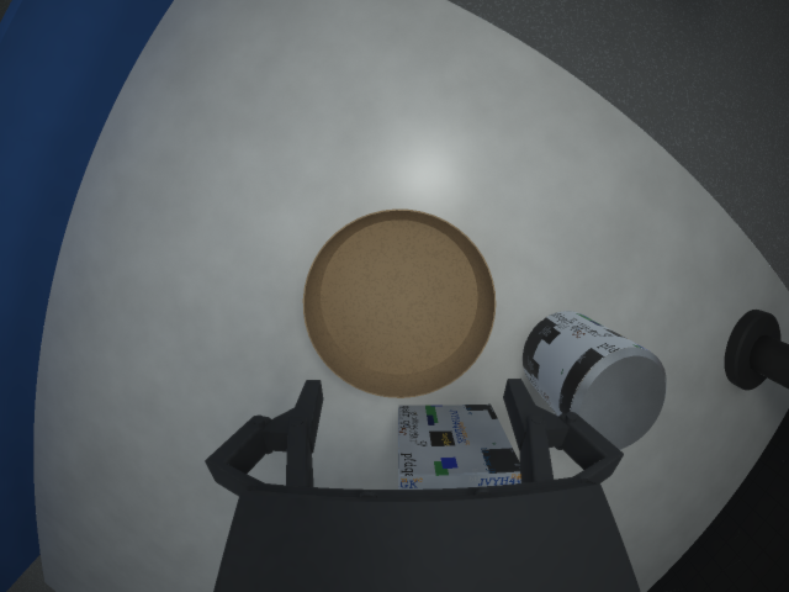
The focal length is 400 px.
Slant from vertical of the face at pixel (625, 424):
90°
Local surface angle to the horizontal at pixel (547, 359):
90°
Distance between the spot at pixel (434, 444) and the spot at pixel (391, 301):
11.4cm
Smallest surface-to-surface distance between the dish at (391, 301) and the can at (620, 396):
4.0cm
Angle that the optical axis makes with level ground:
79°
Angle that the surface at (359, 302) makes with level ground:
0°
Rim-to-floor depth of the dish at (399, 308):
3.0cm
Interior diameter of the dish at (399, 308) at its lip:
13.6cm
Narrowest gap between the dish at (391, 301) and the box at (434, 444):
2.2cm
